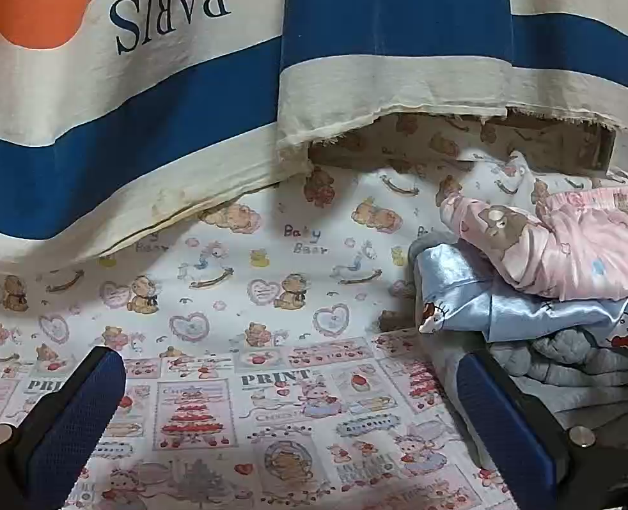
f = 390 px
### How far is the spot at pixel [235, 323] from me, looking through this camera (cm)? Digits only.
33.9

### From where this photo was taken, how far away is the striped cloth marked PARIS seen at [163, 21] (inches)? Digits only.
8.3

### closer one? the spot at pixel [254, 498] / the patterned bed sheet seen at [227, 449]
spot at pixel [254, 498]

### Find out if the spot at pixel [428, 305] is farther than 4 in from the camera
yes

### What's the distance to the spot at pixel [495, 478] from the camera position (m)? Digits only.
0.188

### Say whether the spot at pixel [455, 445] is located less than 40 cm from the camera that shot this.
yes

